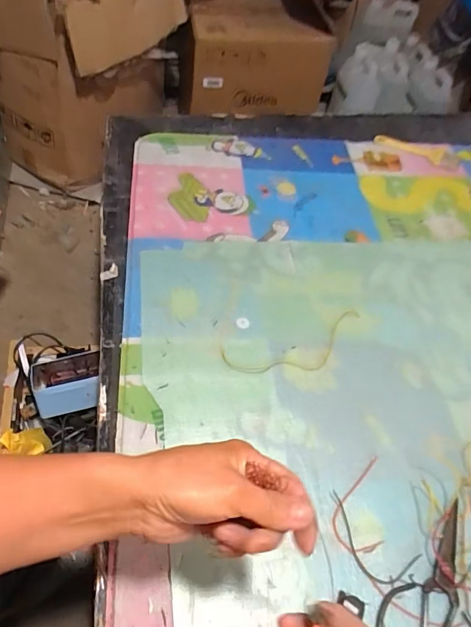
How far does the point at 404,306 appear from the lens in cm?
72.3

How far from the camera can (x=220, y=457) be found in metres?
0.281

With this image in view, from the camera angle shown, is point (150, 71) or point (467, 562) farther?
point (150, 71)

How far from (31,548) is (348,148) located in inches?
36.98

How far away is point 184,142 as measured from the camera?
938 mm

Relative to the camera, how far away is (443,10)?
4.886 ft

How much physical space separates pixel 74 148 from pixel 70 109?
0.095 metres

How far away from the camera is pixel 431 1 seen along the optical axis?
150.5 centimetres

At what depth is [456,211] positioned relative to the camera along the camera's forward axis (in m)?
0.904

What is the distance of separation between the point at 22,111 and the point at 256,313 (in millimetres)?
834

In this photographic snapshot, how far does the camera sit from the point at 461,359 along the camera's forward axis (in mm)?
676

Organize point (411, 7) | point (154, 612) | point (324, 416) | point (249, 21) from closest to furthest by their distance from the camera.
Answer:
1. point (154, 612)
2. point (324, 416)
3. point (249, 21)
4. point (411, 7)

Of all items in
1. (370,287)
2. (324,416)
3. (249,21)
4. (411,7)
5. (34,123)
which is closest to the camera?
(324,416)

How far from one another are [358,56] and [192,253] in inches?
41.45

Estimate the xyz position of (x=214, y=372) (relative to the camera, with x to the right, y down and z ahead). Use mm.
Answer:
(-32, 84, 597)

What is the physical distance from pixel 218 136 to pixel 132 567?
32.55 inches

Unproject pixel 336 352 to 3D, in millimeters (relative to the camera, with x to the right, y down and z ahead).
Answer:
(137, 60, 645)

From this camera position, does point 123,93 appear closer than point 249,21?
Yes

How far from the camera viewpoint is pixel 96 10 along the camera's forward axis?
902 millimetres

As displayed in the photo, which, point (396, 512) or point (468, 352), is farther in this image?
point (468, 352)

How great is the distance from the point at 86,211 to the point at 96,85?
30.1cm

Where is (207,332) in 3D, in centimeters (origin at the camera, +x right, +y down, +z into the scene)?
(-4.5, 3.2, 63.1)

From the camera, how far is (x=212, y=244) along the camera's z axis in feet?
2.476
